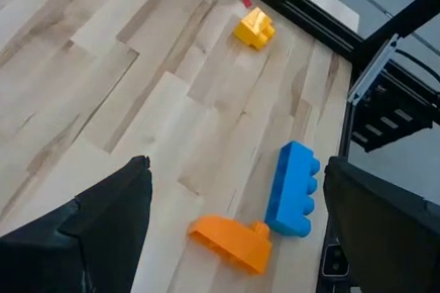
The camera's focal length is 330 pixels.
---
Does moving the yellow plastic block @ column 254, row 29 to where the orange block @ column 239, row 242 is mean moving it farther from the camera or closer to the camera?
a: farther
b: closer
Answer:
b: closer
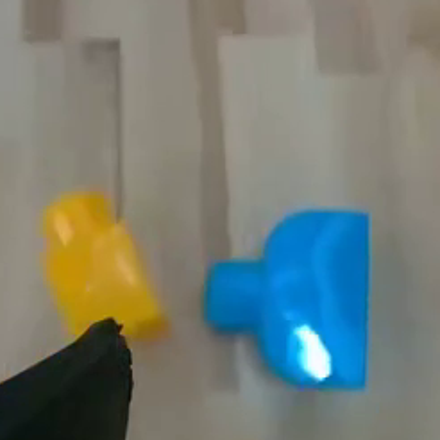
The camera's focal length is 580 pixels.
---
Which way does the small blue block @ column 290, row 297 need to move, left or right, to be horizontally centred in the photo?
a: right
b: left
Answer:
b: left
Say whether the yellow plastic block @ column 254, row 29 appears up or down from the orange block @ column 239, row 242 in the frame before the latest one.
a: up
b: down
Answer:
a: up
